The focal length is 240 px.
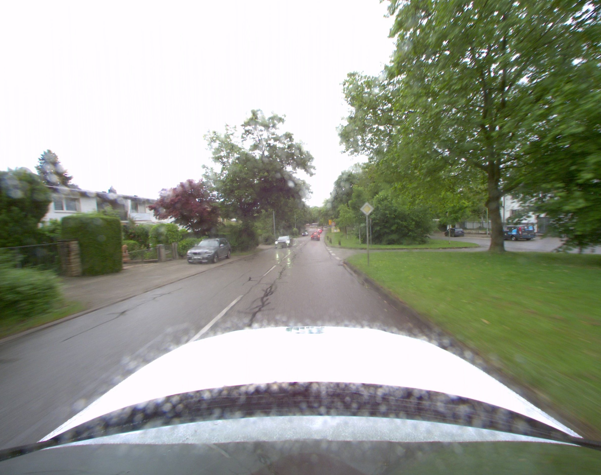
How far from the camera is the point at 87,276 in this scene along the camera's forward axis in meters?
10.3

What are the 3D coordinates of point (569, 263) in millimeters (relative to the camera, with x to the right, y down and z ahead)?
(10272, 962, 9190)

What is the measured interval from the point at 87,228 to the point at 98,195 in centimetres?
1513

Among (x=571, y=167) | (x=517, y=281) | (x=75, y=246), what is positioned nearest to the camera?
(x=517, y=281)

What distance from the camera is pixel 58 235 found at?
11.4m

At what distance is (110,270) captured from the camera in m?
11.1

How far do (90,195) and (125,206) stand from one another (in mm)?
3699

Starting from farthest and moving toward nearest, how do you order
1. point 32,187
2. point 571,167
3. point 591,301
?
point 32,187 → point 571,167 → point 591,301

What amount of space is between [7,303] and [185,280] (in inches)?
190

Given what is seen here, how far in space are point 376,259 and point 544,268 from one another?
5833 mm

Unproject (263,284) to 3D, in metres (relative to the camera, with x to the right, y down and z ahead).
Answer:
(-1.15, 1.45, 7.54)

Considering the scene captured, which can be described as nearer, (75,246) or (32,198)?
(75,246)

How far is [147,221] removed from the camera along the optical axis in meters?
26.6

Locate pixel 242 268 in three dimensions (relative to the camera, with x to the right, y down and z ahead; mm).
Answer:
(-2824, 1510, 11827)

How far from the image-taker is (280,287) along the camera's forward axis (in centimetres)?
711

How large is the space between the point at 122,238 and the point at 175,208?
360 inches

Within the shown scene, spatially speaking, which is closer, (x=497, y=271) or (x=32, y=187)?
(x=497, y=271)

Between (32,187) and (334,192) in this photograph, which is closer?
(32,187)

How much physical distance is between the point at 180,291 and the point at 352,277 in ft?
18.2

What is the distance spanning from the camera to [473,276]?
682 centimetres

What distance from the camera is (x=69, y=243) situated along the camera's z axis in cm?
990

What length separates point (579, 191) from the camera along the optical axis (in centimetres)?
802

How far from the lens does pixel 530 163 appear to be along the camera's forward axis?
989 cm
